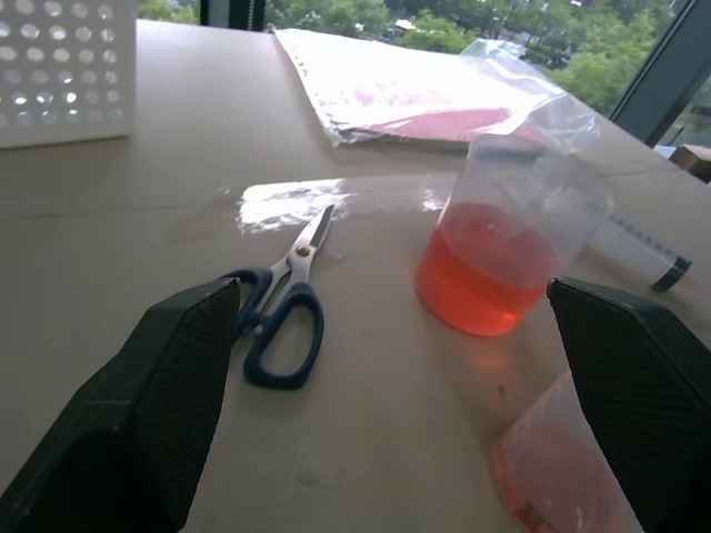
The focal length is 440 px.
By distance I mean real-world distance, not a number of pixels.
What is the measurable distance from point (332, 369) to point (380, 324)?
1.72 inches

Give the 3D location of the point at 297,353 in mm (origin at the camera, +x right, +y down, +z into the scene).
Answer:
(-35, 45, 218)

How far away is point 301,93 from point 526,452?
372mm

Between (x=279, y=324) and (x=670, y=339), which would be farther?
(x=279, y=324)

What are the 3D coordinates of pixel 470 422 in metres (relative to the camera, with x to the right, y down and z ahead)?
(0.050, 0.079, 0.217)

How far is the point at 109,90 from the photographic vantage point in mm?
281

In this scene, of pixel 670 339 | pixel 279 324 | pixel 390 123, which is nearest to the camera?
pixel 670 339

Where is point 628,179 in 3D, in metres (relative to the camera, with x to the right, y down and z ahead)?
(0.299, -0.097, 0.513)

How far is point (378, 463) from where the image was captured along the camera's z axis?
188 millimetres

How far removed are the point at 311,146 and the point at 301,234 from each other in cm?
12.7

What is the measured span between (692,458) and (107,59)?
0.332 metres

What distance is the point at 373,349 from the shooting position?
0.234 metres

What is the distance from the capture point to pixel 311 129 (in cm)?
38.5

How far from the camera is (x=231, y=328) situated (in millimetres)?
93

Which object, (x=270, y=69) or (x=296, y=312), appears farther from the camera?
(x=270, y=69)

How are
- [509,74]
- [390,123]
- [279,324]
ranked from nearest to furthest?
[279,324] < [390,123] < [509,74]

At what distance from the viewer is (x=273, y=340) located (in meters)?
0.219

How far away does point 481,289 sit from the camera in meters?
0.234

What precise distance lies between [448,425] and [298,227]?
149 mm

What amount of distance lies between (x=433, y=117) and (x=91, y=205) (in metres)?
0.313

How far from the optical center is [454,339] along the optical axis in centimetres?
25.5

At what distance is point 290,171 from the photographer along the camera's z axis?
0.327 m

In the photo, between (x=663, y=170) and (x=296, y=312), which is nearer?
(x=296, y=312)
